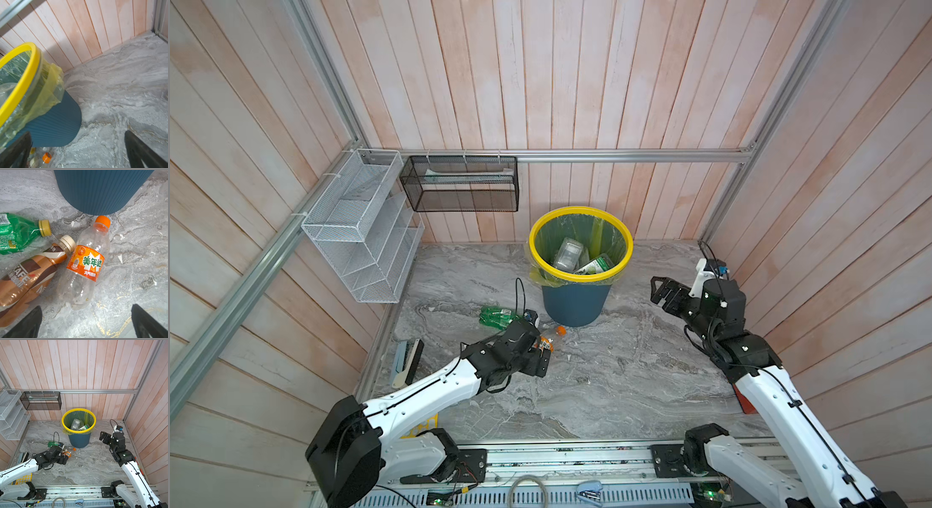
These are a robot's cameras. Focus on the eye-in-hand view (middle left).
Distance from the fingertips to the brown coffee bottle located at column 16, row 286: 10.3 cm.
